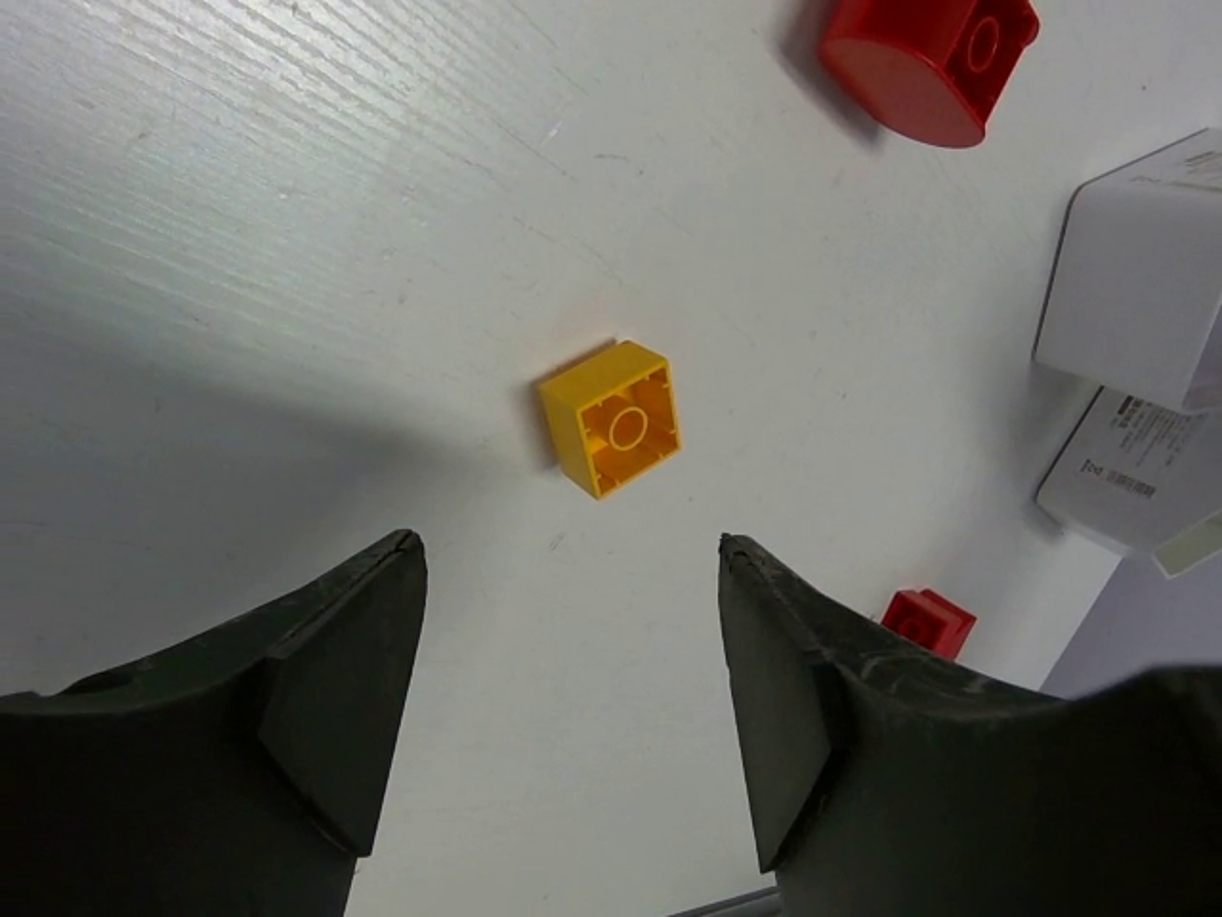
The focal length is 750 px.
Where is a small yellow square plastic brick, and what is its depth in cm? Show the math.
Location: (608, 409)
Edge pixels: (555, 447), (670, 387)
Apparent size = sqrt((670 - 555)^2 + (447 - 387)^2) = 130 px
Real size ≈ 3.7 cm
Depth = focal length * real size / apparent size = 750 * 3.7 / 130 = 21.3 cm
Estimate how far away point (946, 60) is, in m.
0.189
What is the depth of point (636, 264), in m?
0.214
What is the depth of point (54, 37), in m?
0.124
